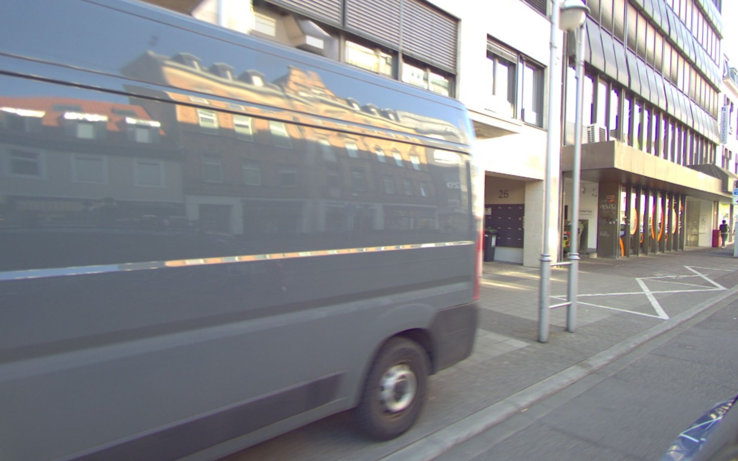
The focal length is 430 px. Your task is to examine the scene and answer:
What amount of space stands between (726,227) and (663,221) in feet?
38.1

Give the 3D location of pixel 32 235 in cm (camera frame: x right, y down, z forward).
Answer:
(-120, 2, 147)

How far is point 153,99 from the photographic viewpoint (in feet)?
5.80

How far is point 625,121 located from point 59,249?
19.7 meters

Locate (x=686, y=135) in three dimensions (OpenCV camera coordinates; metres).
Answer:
(17.17, -4.95, 23.75)

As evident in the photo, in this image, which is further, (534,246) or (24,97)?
(534,246)

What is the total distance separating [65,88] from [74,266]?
2.13 feet

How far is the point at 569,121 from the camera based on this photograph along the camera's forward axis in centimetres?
1376

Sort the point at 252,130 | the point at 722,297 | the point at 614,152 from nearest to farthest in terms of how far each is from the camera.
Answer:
the point at 252,130 < the point at 722,297 < the point at 614,152

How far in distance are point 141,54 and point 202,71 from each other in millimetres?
257

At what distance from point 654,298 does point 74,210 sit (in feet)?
32.5

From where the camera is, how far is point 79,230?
1.57m

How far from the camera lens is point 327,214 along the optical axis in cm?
241

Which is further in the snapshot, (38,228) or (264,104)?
(264,104)

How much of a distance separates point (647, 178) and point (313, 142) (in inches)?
712

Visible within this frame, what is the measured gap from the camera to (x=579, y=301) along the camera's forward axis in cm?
800

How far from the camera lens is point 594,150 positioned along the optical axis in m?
12.9

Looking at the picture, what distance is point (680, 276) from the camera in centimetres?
1236

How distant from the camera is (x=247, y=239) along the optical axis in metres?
2.05

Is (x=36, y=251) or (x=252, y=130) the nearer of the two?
(x=36, y=251)

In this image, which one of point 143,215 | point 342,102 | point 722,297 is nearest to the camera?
point 143,215

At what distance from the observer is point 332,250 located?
2.42 metres

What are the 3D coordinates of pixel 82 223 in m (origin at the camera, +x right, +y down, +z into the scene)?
(-1.09, -0.03, 1.58)
